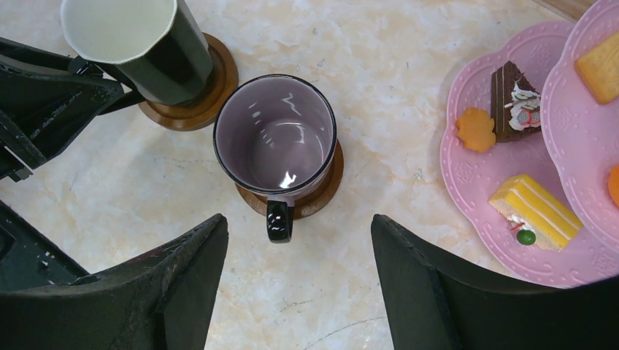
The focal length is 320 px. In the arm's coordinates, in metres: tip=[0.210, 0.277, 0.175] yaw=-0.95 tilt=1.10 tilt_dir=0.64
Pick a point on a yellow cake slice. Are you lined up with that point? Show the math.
Yellow cake slice: at (525, 203)
Going straight down, the gripper lands at: (310, 235)
Offset right in the picture ≈ 0.187 m
Offset up in the picture ≈ 0.026 m
Picture right, in the arm's axes = (cos(yaw), sin(yaw)) = (cos(-0.95), sin(-0.95)) = (0.582, -0.813)
Picture up, in the arm's axes = (-sin(yaw), cos(yaw)) = (0.813, 0.582)
Move = offset right · picture right + offset up · picture up = 0.187 · (0.582, -0.813) + 0.026 · (0.813, 0.582) = (0.130, -0.137) m
New position = tip + move = (0.210, 0.277) + (0.130, -0.137) = (0.340, 0.140) m
Distance to move = √(0.130² + (-0.137)²) = 0.189 m
Lined up (within 0.02 m)? 0.189 ≥ 0.02, so no
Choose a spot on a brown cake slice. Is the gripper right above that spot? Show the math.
Brown cake slice: at (508, 76)
Going straight down, the gripper lands at: (310, 235)
Offset right in the picture ≈ 0.182 m
Offset up in the picture ≈ 0.143 m
Picture right, in the arm's axes = (cos(yaw), sin(yaw)) = (cos(-0.95), sin(-0.95)) = (0.582, -0.813)
Picture up, in the arm's axes = (-sin(yaw), cos(yaw)) = (0.813, 0.582)
Move = offset right · picture right + offset up · picture up = 0.182 · (0.582, -0.813) + 0.143 · (0.813, 0.582) = (0.222, -0.065) m
New position = tip + move = (0.210, 0.277) + (0.222, -0.065) = (0.432, 0.212) m
Distance to move = √(0.222² + (-0.065)²) = 0.231 m
Lined up (within 0.02 m)? 0.231 ≥ 0.02, so no
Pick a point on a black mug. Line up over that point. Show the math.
Black mug: at (138, 36)
Going straight down, the gripper lands at: (310, 235)
Offset right in the picture ≈ -0.115 m
Offset up in the picture ≈ 0.129 m
Picture right, in the arm's axes = (cos(yaw), sin(yaw)) = (cos(-0.95), sin(-0.95)) = (0.582, -0.813)
Picture up, in the arm's axes = (-sin(yaw), cos(yaw)) = (0.813, 0.582)
Move = offset right · picture right + offset up · picture up = -0.115 · (0.582, -0.813) + 0.129 · (0.813, 0.582) = (0.038, 0.169) m
New position = tip + move = (0.210, 0.277) + (0.038, 0.169) = (0.248, 0.446) m
Distance to move = √(0.038² + 0.169²) = 0.173 m
Lined up before the move (within 0.02 m)? 0.173 ≥ 0.02, so no
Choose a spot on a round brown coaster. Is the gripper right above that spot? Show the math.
Round brown coaster: at (177, 118)
Going straight down, the gripper lands at: (310, 235)
Offset right in the picture ≈ -0.136 m
Offset up in the picture ≈ 0.117 m
Picture right, in the arm's axes = (cos(yaw), sin(yaw)) = (cos(-0.95), sin(-0.95)) = (0.582, -0.813)
Picture up, in the arm's axes = (-sin(yaw), cos(yaw)) = (0.813, 0.582)
Move = offset right · picture right + offset up · picture up = -0.136 · (0.582, -0.813) + 0.117 · (0.813, 0.582) = (0.016, 0.179) m
New position = tip + move = (0.210, 0.277) + (0.016, 0.179) = (0.226, 0.456) m
Distance to move = √(0.016² + 0.179²) = 0.180 m
Lined up (within 0.02 m)? 0.180 ≥ 0.02, so no
